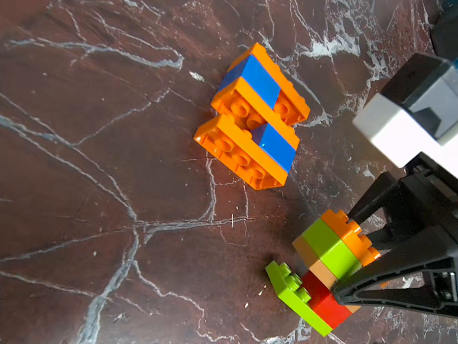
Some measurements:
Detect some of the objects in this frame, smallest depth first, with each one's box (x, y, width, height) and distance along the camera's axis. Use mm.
1. orange blue toy brick assembly: [194, 114, 93, 76]; 184 mm
2. orange blue toy brick assembly: [229, 44, 81, 82]; 211 mm

